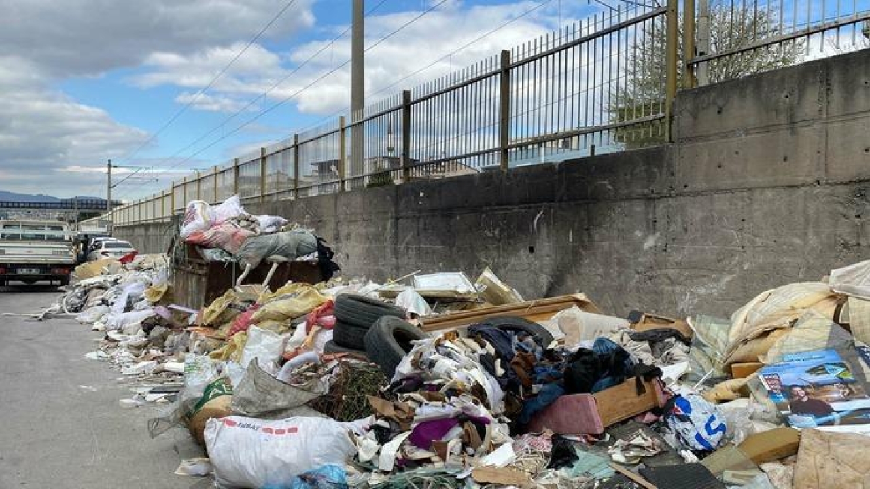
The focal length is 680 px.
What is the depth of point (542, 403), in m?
4.508
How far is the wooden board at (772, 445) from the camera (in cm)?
371.3
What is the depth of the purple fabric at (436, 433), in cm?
410.9
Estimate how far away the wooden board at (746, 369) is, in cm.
484.8
